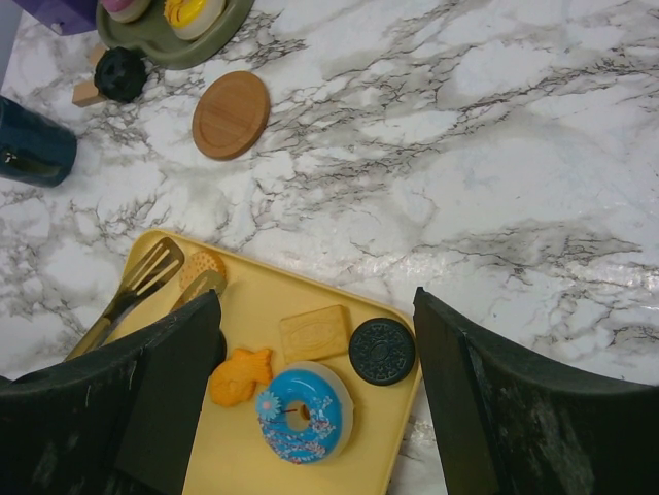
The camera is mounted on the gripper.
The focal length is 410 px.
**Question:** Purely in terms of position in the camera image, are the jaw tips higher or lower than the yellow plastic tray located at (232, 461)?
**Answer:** higher

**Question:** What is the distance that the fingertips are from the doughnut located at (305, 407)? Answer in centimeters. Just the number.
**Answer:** 16.1

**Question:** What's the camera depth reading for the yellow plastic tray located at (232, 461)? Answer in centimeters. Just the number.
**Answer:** 32.3

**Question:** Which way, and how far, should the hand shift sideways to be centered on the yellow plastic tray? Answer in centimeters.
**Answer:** 7.5 left

